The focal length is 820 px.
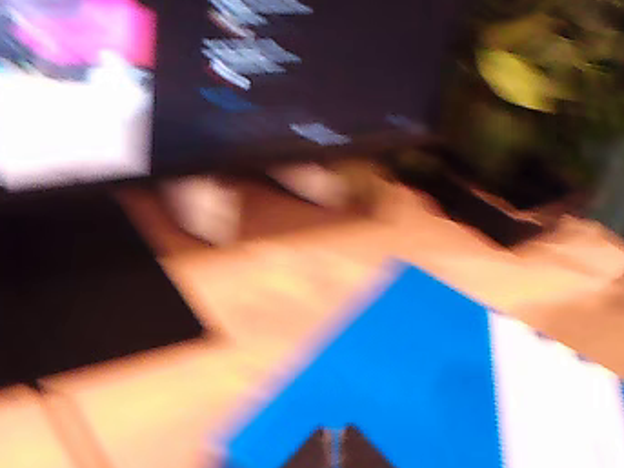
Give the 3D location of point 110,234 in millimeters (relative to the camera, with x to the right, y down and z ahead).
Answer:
(-161, 0, 658)

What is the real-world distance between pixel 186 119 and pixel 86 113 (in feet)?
0.20

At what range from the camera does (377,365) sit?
42.2 centimetres

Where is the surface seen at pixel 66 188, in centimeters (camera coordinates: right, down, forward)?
(-13.6, -2.5, 46.0)

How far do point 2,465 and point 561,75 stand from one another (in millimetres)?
507

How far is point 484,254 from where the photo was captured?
758 millimetres

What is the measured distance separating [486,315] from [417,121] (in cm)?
17.2

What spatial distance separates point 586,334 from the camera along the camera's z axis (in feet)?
2.26

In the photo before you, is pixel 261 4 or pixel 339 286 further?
pixel 339 286

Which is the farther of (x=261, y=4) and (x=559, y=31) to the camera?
(x=559, y=31)

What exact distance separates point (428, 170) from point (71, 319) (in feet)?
1.29

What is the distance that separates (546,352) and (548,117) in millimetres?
303

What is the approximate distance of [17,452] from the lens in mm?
473

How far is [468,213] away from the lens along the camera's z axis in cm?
79.4

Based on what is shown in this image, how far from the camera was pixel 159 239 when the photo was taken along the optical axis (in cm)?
66.9

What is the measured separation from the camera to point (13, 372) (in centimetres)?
51.8

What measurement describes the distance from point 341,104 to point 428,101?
7.7cm

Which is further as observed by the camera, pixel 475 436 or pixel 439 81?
pixel 439 81

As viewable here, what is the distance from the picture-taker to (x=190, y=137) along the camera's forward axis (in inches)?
19.28

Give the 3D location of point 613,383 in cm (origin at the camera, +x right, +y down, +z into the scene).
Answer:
(16.8, 8.3, 45.4)

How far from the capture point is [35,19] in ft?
1.33
